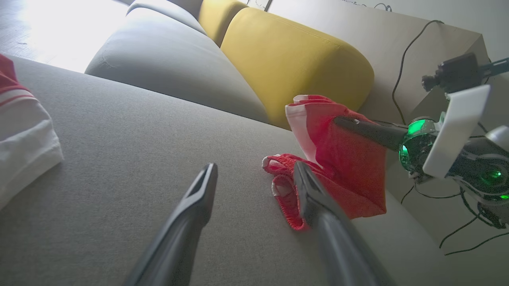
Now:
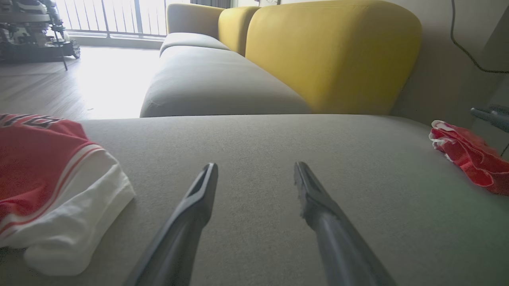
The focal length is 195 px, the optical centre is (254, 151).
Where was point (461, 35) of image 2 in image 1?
[399, 96]
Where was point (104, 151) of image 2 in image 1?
[36, 102]
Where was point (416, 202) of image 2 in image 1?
hidden
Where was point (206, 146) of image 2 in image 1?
[157, 127]
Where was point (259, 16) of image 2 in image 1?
[244, 15]
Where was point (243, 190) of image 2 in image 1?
[186, 180]
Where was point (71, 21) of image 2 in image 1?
out of view
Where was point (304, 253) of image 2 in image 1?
[230, 249]
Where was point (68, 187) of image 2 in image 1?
out of view
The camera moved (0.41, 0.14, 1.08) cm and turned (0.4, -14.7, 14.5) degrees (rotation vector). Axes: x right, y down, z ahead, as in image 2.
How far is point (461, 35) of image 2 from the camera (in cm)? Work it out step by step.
Same point in image 1: (399, 96)
Lens distortion: too large to triangulate
Depth ≈ 54.5 cm
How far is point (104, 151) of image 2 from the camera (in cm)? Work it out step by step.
Same point in image 1: (36, 102)
Lens distortion: too large to triangulate
Depth ≈ 22.1 cm
